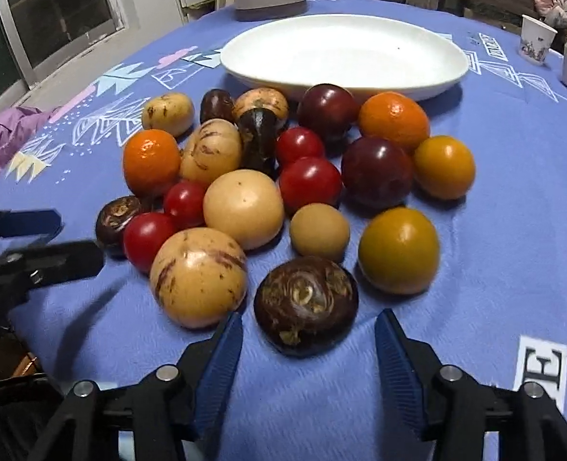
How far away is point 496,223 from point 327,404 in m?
0.139

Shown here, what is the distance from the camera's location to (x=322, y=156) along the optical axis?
16.9 centimetres

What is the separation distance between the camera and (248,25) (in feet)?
1.554

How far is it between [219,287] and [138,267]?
0.196ft

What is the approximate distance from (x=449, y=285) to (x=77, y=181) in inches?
11.85

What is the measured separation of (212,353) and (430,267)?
8.9cm

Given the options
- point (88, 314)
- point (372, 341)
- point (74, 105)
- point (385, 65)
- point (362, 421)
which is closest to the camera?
point (362, 421)

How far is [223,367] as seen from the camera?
0.298ft

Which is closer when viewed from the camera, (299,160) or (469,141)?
(299,160)

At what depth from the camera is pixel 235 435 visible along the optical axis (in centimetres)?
9.6

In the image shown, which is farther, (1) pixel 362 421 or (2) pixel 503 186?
(2) pixel 503 186

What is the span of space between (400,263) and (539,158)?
0.193m

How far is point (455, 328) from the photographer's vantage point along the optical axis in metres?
0.112

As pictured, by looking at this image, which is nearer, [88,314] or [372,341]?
[372,341]

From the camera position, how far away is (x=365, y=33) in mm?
326

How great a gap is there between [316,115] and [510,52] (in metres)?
0.494

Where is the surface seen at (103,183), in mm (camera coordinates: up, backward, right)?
(40, -215, -152)

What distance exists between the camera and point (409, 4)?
1031 millimetres

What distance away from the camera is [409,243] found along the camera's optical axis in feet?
0.354

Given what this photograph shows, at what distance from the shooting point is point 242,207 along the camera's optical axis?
0.458ft

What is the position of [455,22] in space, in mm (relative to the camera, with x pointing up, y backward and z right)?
(460, -444, 359)

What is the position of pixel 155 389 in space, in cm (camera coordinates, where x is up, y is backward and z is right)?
(-4.1, -6.4, -3.5)

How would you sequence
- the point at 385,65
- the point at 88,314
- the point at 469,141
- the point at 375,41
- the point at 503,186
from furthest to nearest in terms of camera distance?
the point at 375,41 → the point at 385,65 → the point at 469,141 → the point at 503,186 → the point at 88,314
